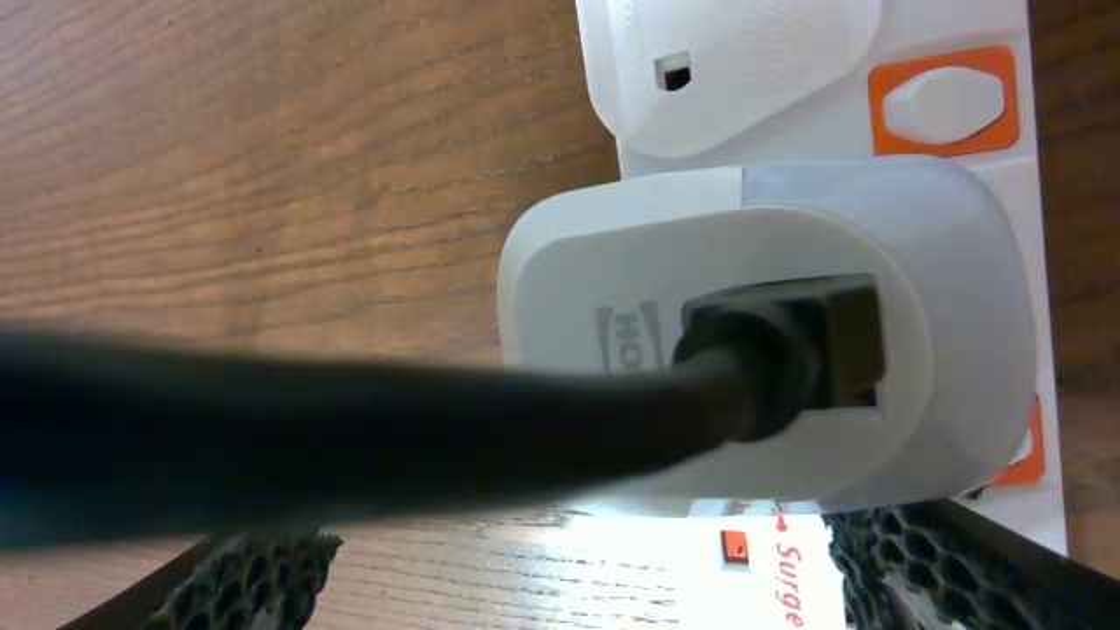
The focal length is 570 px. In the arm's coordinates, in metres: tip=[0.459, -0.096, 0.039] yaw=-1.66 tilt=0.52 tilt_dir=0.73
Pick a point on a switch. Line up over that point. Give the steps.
Switch: pixel (945, 102)
Spot straight below the gripper: (633, 439)
Gap right in the picture ≈ 0.056 m
Gap up in the picture ≈ 0.067 m
Picture right, in the arm's axes = (cos(yaw), sin(yaw)) = (cos(-1.66), sin(-1.66)) = (-0.089, -0.996)
Picture up, in the arm's axes = (-sin(yaw), cos(yaw)) = (0.996, -0.089)
Move = gap right × picture right + gap up × picture up = 0.056 × (-0.089, -0.996) + 0.067 × (0.996, -0.089) = (0.062, -0.062) m
Target = tip + move = (0.459, -0.096) + (0.062, -0.062) = (0.521, -0.158) m
Distance to move = √(0.062² + (-0.062)²) = 0.088 m
Lined up already (within 0.02 m)? 0.088 ≥ 0.02, so no
